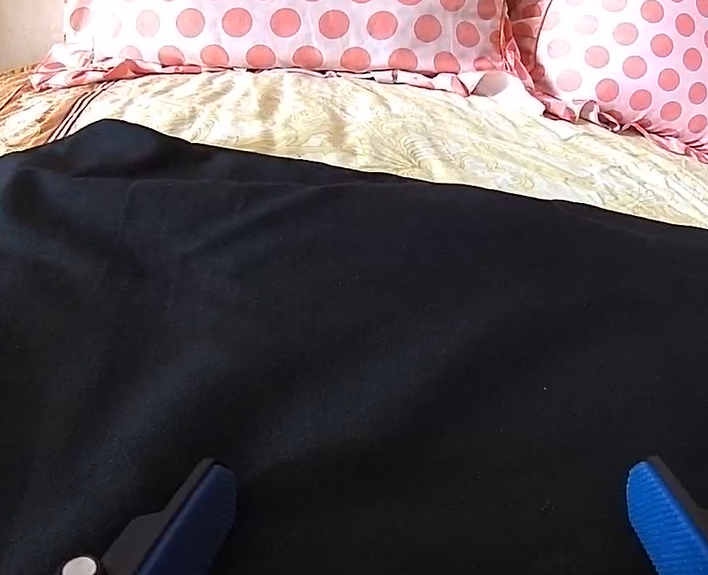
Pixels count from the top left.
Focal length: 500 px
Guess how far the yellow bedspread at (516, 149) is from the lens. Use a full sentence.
The distance from the camera to the yellow bedspread at (516, 149) is 14.2 inches.
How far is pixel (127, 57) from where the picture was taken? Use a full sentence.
Looking through the camera, pixel (127, 57) is about 16.7 inches away.
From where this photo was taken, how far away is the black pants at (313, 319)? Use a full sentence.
Measured from the camera, the black pants at (313, 319) is 6.4 inches away.
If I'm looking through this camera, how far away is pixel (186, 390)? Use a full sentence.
The camera is separated from pixel (186, 390) by 5.4 inches.
